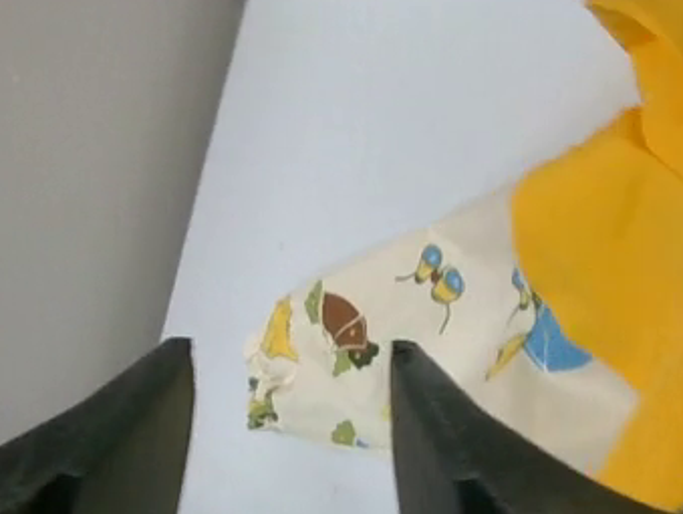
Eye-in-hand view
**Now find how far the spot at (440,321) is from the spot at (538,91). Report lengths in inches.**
Close to 5.8 in.

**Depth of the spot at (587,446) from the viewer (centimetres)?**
38.4 cm or so.

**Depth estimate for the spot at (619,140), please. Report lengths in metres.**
The spot at (619,140) sits about 0.334 m away.

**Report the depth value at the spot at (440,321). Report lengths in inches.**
Maybe 19.1 in.

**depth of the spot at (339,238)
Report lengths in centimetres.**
Its depth is about 57.4 cm.

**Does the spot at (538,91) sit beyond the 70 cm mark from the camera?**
No.

